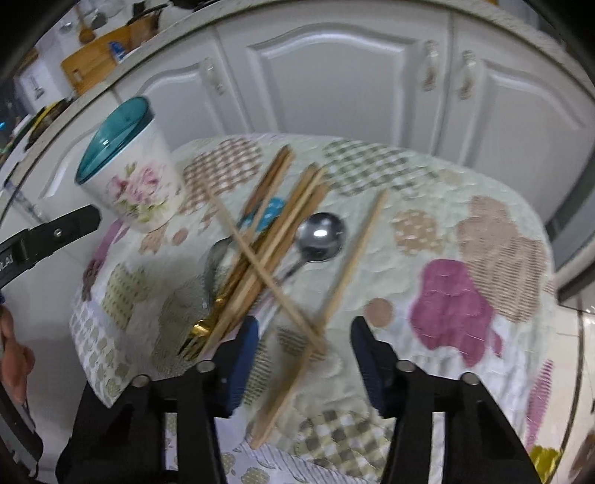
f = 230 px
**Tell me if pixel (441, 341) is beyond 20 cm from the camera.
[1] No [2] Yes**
[1] No

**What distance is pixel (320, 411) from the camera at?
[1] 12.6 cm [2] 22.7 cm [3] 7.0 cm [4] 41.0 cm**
[1] 12.6 cm

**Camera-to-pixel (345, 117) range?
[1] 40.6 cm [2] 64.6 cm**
[1] 40.6 cm

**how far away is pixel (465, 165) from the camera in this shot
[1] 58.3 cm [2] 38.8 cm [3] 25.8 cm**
[2] 38.8 cm

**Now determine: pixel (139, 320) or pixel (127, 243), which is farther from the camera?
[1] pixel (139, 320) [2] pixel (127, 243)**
[2] pixel (127, 243)

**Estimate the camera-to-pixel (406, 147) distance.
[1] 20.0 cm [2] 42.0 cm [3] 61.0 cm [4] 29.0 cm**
[2] 42.0 cm

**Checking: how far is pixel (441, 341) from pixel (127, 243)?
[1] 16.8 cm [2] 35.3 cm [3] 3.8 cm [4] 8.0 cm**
[2] 35.3 cm

